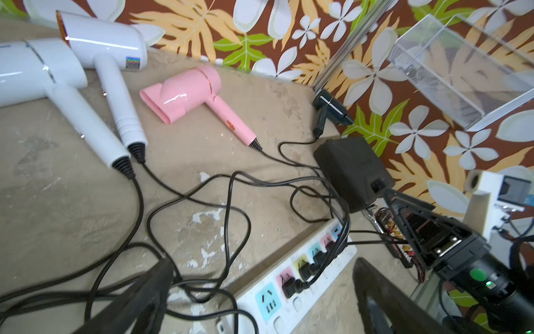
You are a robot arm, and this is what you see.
- Please report the distance between the lens and the white power strip at column 277, row 312. [metres]
= 0.268
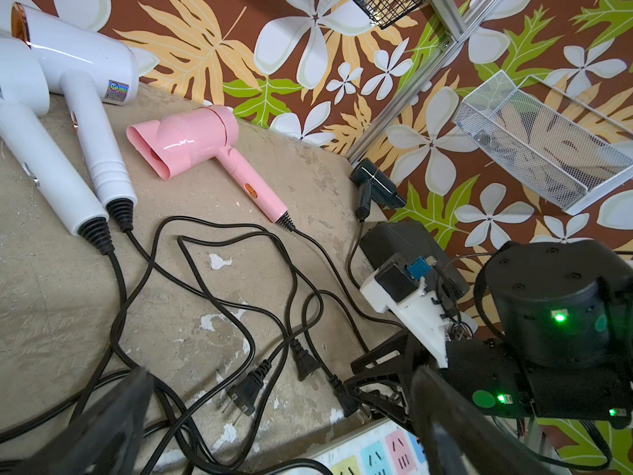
- Please report the distance between the lens and the black plug at column 244, row 393. [metres]
= 0.235
